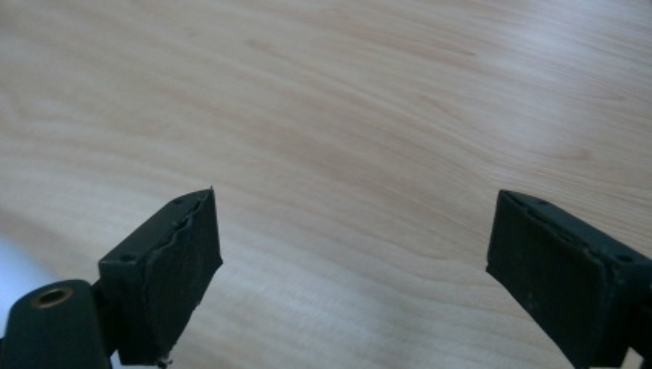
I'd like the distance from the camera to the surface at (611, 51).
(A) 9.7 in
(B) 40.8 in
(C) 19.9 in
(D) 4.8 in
A
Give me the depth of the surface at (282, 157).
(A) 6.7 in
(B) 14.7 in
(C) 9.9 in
A
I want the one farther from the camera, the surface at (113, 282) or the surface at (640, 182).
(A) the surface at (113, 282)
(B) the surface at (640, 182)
B
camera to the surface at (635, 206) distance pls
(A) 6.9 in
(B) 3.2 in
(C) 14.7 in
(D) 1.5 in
A
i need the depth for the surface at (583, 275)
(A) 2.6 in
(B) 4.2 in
A
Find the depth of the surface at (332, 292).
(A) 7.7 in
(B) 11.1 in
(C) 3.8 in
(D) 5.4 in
D
